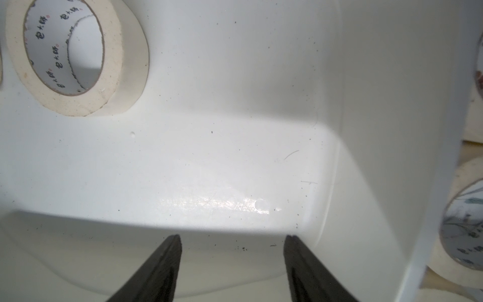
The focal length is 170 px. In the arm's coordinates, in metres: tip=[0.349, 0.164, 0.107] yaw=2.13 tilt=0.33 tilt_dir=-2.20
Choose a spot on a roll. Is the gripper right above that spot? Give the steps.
Roll: pixel (78, 44)
Going straight down, the gripper lands at: (246, 183)
Gap right in the picture ≈ -0.187 m
Gap up in the picture ≈ 0.139 m
Picture right, in the arm's axes = (cos(yaw), sin(yaw)) = (cos(2.13), sin(2.13)) = (-0.531, 0.848)
Picture up, in the arm's axes = (-sin(yaw), cos(yaw)) = (-0.848, -0.531)
Move = gap right × picture right + gap up × picture up = -0.187 × (-0.531, 0.848) + 0.139 × (-0.848, -0.531) = (-0.019, -0.232) m
Goal = tip + move = (0.349, 0.164) + (-0.019, -0.232) = (0.330, -0.068) m
Distance to move = √((-0.019)² + (-0.232)²) = 0.233 m
Lined up (within 0.02 m)? 0.233 ≥ 0.02, so no
